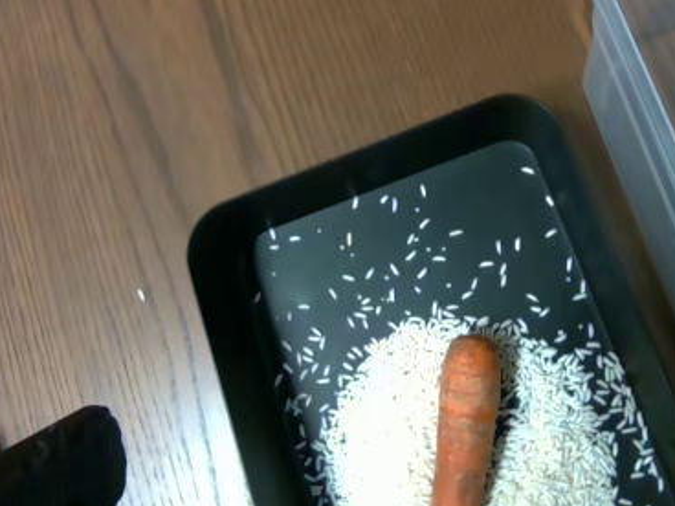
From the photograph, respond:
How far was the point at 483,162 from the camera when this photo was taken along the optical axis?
301mm

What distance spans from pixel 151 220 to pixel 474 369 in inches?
7.89

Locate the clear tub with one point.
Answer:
(631, 79)

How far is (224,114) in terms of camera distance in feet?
1.14

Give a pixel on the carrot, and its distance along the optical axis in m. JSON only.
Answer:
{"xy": [464, 418], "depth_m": 0.265}

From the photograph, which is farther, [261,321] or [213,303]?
[261,321]

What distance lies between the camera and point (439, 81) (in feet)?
1.03

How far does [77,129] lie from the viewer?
0.37m

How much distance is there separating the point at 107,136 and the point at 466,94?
8.37 inches

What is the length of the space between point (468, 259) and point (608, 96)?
10.2cm

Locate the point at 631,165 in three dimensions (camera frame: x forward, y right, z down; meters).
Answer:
(0.255, 0.133, -0.039)

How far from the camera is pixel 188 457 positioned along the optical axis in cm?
32.9

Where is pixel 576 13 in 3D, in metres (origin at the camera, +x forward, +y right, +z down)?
(0.300, 0.127, -0.127)

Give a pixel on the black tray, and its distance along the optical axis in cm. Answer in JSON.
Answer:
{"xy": [219, 264], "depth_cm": 31.1}

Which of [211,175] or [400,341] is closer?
[400,341]

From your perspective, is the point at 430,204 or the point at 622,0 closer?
the point at 622,0

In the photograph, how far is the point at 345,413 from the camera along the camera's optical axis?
306 millimetres

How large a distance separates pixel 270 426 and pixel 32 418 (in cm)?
14.7

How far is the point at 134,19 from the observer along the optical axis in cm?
36.9

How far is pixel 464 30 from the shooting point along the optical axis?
0.32m
